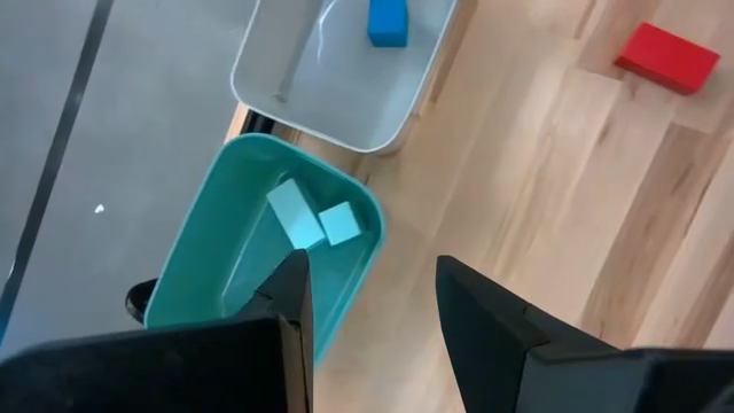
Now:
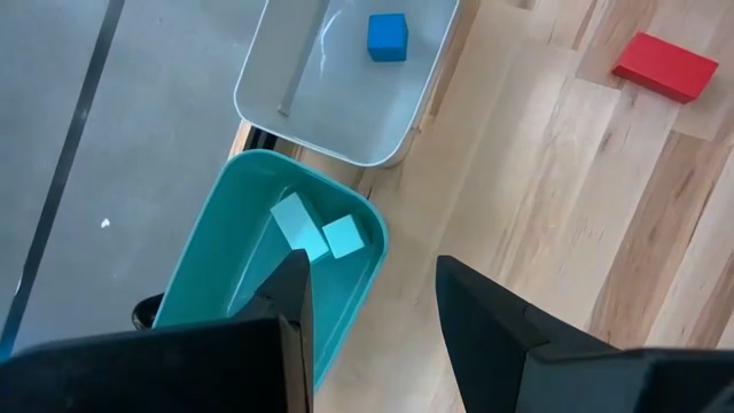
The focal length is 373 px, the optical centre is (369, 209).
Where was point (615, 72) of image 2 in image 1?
[617, 63]
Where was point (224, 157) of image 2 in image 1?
[220, 141]
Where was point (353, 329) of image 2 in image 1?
[348, 317]
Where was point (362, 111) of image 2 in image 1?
[361, 98]
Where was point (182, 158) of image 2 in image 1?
[178, 145]
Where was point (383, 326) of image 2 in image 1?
[378, 314]
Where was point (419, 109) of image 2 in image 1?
[418, 95]
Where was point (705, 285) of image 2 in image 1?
[699, 277]
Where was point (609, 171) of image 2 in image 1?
[608, 162]
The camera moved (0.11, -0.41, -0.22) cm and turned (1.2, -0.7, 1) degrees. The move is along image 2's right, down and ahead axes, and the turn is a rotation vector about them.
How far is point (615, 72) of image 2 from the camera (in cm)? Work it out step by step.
Same point in image 1: (617, 63)
Lens distortion: small
Corrected for the turn = (617, 63) rotated by (-1.2, 0.7, -1) degrees = (619, 66)
Parallax in y = 66 − 72 = -6 px, too small to triangulate
Depth ≈ 29.8 cm
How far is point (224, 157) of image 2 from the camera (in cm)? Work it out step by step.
Same point in image 1: (220, 141)
Lens distortion: small
Corrected for the turn = (220, 141) rotated by (-1.2, 0.7, -1) degrees = (225, 152)
Parallax in y = 152 − 157 = -5 px, too small to triangulate
Depth ≈ 139.3 cm
